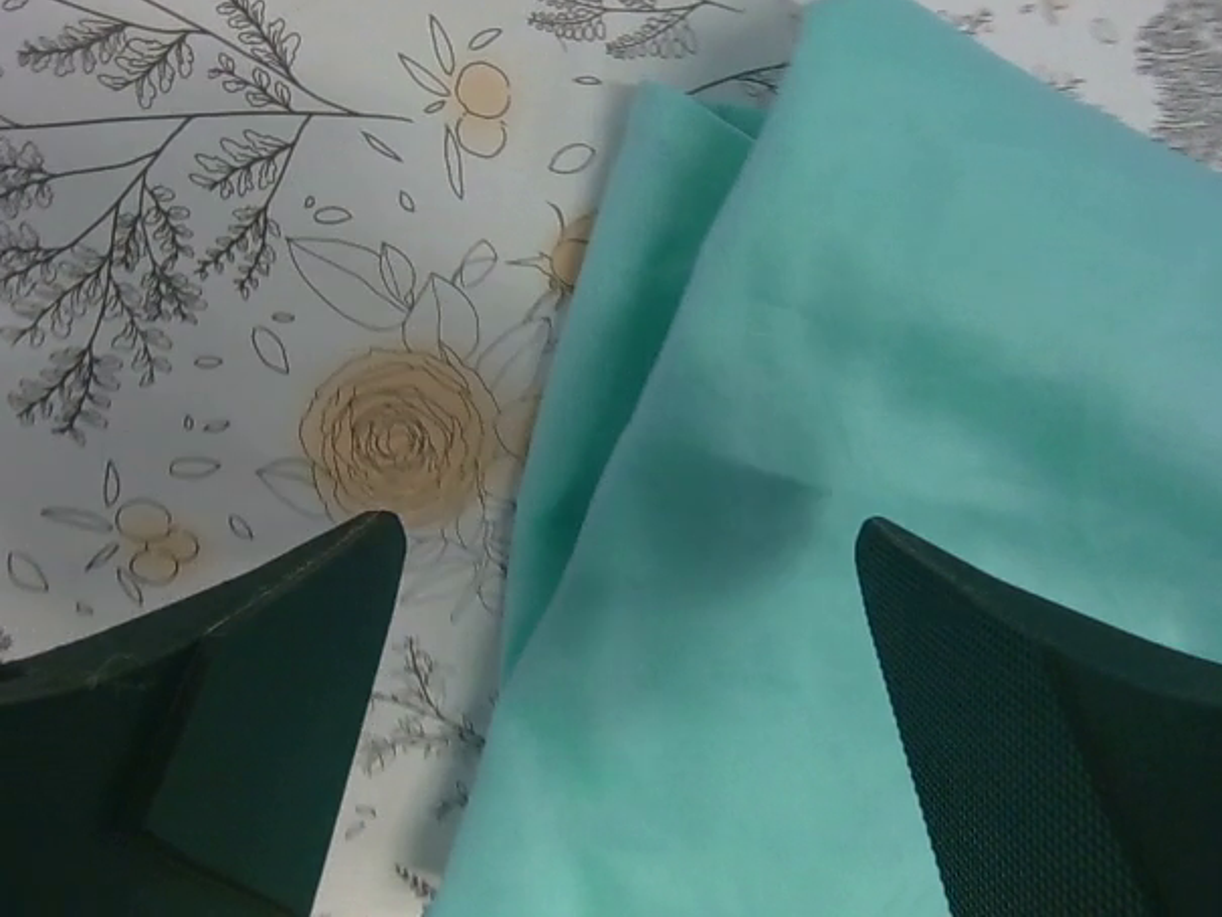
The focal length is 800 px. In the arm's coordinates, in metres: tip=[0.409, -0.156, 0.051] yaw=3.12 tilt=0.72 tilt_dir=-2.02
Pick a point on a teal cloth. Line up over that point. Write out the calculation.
Teal cloth: at (932, 299)
Where the gripper would land: (598, 510)
Gap right in the image ≈ 0.067 m
Gap up in the image ≈ 0.042 m
Image right, in the arm's axes = (cos(yaw), sin(yaw)) = (cos(3.12), sin(3.12)) = (-1.000, 0.022)
Image up, in the arm's axes = (-sin(yaw), cos(yaw)) = (-0.022, -1.000)
Move = gap right × image right + gap up × image up = 0.067 × (-1.000, 0.022) + 0.042 × (-0.022, -1.000) = (-0.068, -0.041) m
Goal = tip + move = (0.409, -0.156) + (-0.068, -0.041) = (0.341, -0.197) m
Distance to move = √((-0.068)² + (-0.041)²) = 0.079 m
Lined up to begin with (within 0.02 m)? 0.079 ≥ 0.02, so no
